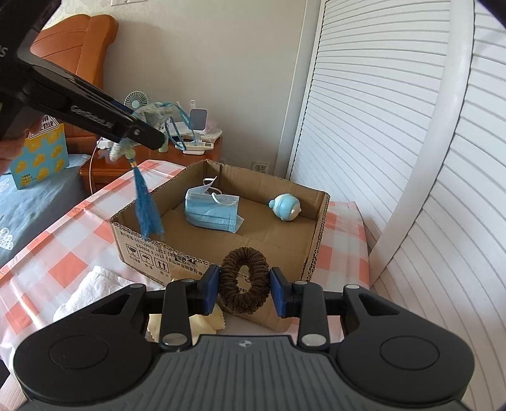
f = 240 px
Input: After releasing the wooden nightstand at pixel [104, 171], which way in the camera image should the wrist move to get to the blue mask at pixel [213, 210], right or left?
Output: right
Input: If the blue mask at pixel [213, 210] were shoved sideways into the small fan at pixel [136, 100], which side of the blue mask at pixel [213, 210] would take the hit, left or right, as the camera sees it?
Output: left
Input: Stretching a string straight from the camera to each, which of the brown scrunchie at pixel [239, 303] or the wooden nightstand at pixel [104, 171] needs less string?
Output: the brown scrunchie
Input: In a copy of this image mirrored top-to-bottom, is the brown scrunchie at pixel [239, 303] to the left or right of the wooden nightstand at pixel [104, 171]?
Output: right
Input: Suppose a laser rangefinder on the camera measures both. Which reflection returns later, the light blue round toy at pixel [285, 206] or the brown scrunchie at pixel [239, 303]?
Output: the light blue round toy
